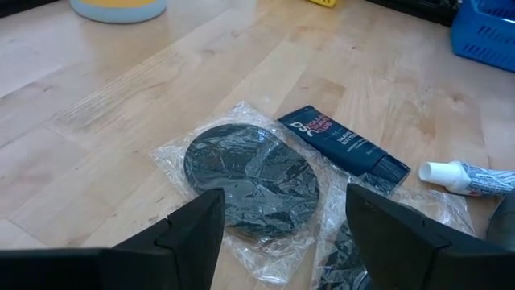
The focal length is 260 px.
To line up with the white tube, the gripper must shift right.
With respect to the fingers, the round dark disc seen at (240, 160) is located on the left.
